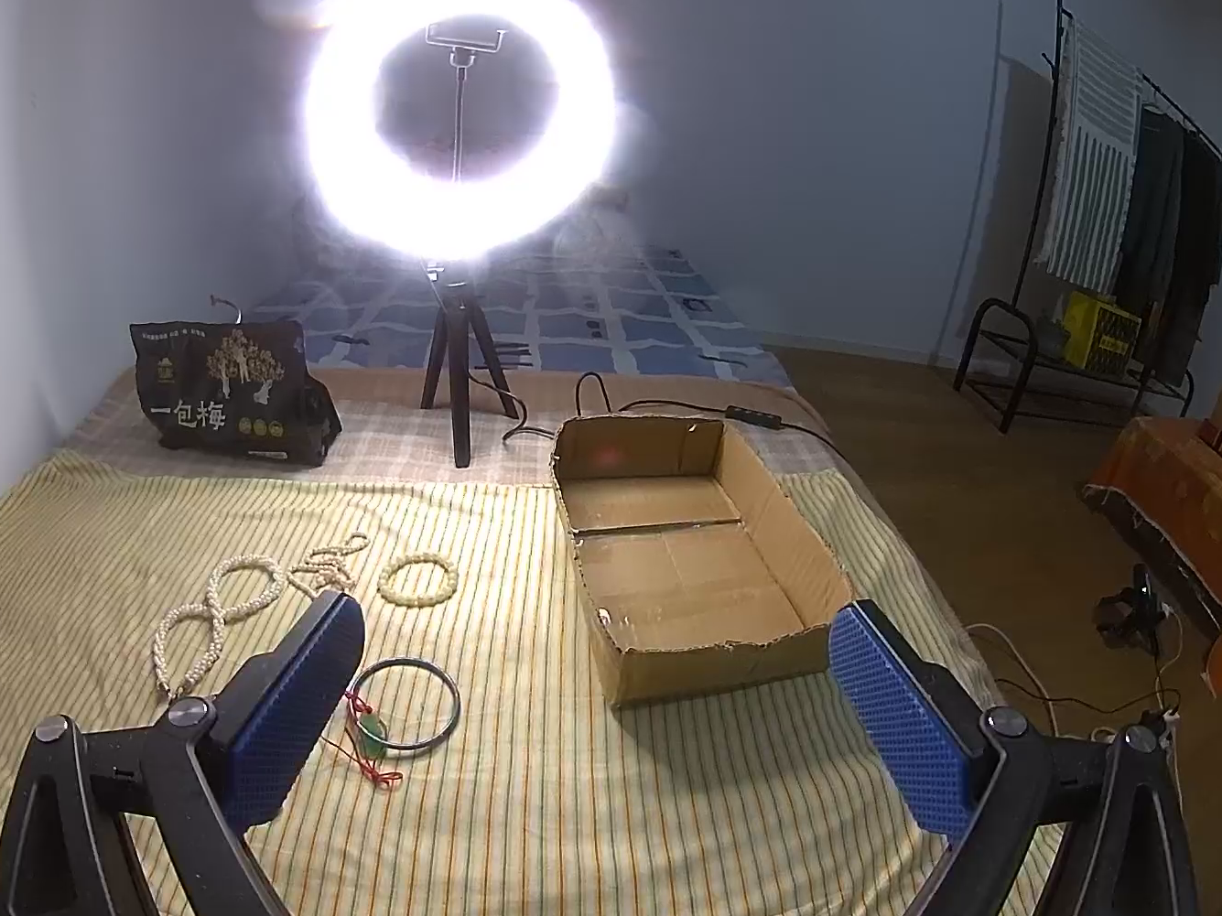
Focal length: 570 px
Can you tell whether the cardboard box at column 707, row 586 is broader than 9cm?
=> Yes
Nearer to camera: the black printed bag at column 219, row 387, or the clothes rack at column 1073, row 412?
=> black printed bag
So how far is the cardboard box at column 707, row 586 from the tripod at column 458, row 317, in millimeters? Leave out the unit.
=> 339
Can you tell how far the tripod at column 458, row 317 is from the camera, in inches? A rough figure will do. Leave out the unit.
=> 21
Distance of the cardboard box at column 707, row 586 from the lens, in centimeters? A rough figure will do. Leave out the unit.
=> 41
